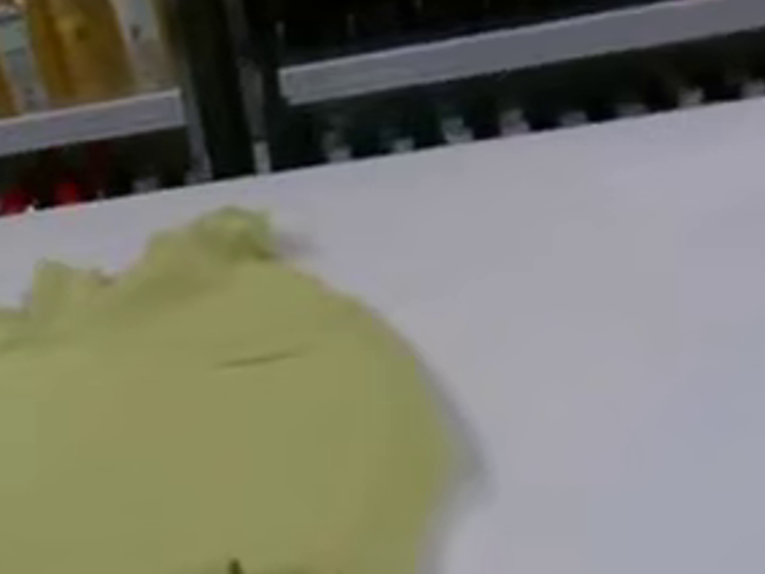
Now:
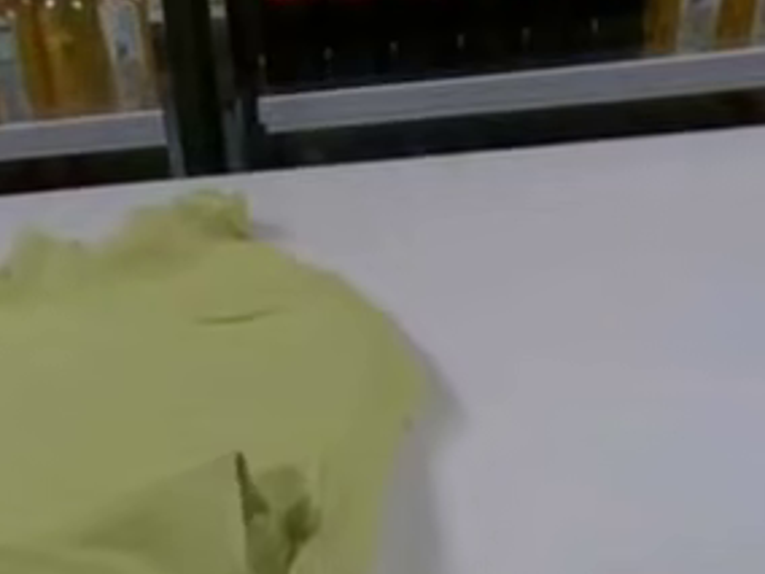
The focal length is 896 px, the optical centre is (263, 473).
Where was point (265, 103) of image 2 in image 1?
[285, 75]
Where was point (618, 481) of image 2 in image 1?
[665, 539]
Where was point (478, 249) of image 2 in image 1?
[510, 256]
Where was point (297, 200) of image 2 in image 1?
[318, 205]
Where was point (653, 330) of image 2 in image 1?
[701, 349]
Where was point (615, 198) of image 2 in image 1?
[657, 185]
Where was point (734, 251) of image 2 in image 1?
out of view
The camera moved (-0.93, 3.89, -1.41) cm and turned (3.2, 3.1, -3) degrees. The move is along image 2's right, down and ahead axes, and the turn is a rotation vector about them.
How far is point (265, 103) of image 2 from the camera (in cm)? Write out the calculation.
Same point in image 1: (285, 75)
Lens distortion: small
Corrected for the turn = (285, 75) rotated by (-3.2, -3.1, 3) degrees = (256, 134)
Parallax in y = 134 − 103 = 31 px
Pixels from centre = 134 − 473 = -339 px
Depth = (focal length × move down − pixels from centre × move ahead) / parallax = (896 × 3.89 − (-339) × (-1.41)) / 31 = (3485.44 − 477.99) / 31 = 3007.45 / 31 = 97.0 cm
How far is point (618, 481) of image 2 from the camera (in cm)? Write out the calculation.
Same point in image 1: (665, 539)
Lens distortion: small
Corrected for the turn = (665, 539) rotated by (-3.2, -3.1, 3) degrees = (605, 607)
Parallax in y = 607 − 481 = 126 px
Pixels from centre = 607 − 473 = 134 px
Depth = (focal length × move down − pixels from centre × move ahead) / parallax = (896 × 3.89 − 134 × (-1.41)) / 126 = (3485.44 − (-188.94)) / 126 = 3674.38 / 126 = 29.2 cm
